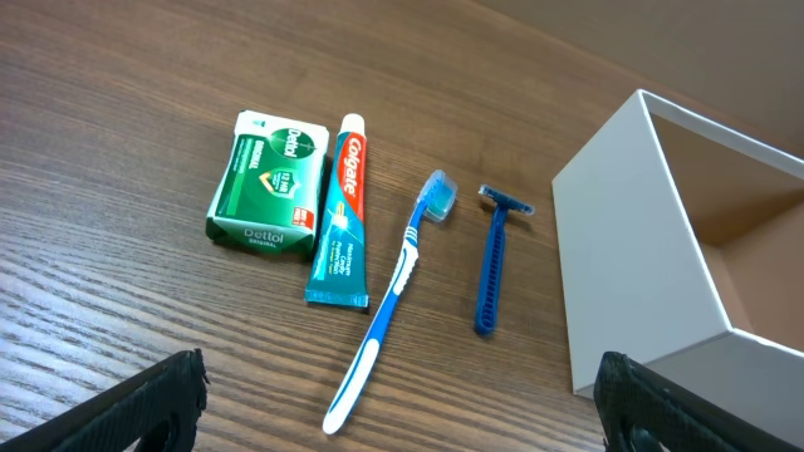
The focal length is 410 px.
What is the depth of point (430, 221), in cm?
28.5
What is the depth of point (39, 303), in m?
0.18
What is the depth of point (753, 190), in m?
0.33
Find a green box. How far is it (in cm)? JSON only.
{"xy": [264, 207], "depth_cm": 21.6}
